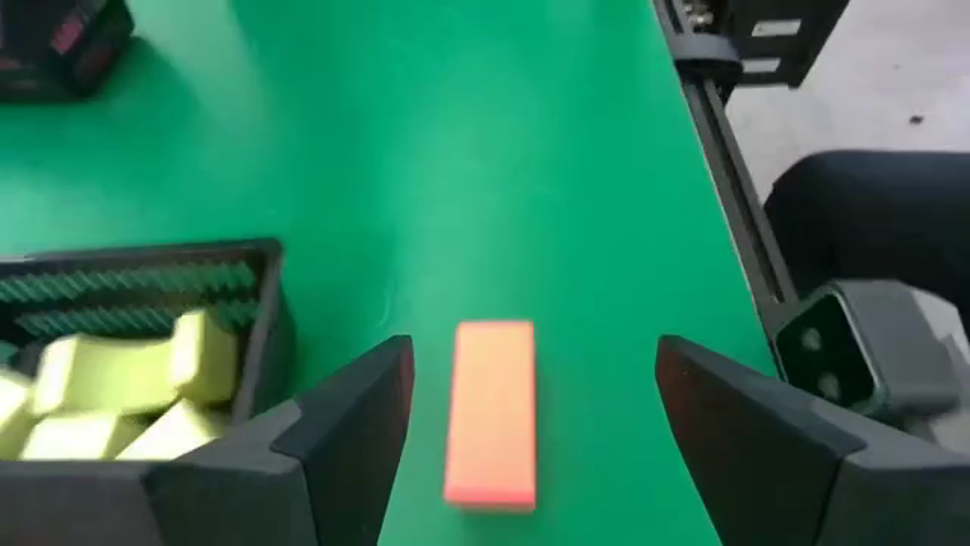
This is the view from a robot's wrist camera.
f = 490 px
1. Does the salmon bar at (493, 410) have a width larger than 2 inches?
no
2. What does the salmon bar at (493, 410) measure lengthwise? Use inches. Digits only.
2.6
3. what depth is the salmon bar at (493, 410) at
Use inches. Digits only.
6.8
